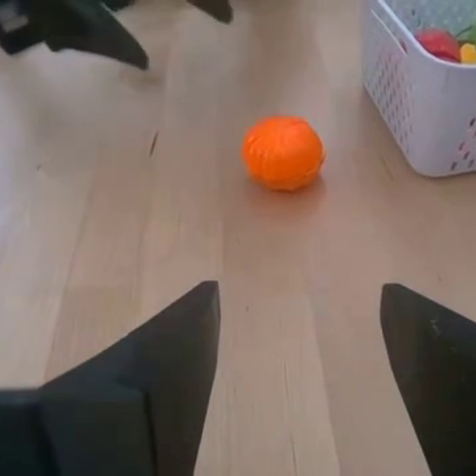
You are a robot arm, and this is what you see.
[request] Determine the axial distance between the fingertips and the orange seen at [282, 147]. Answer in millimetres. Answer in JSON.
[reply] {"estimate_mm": 171}
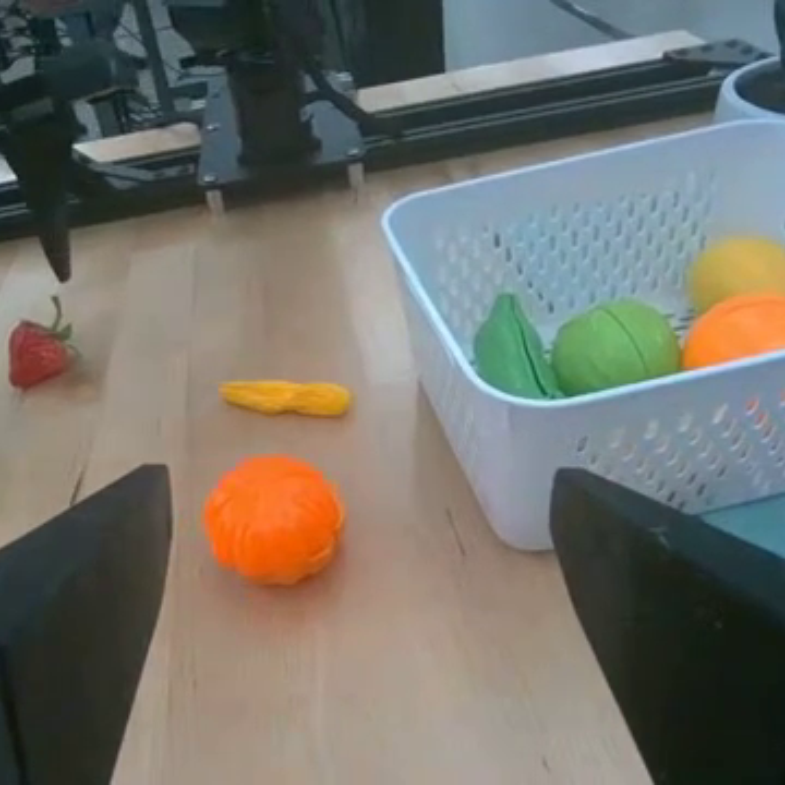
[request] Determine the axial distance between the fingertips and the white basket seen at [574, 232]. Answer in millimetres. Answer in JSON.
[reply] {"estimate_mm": 246}
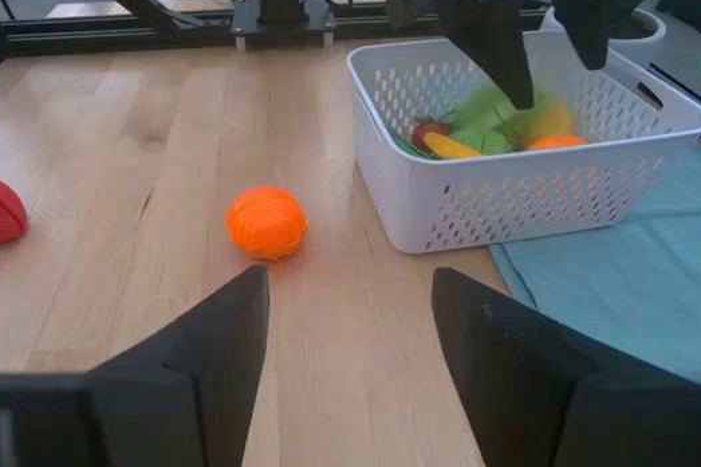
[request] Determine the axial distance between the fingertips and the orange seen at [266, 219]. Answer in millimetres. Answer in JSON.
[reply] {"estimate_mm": 164}
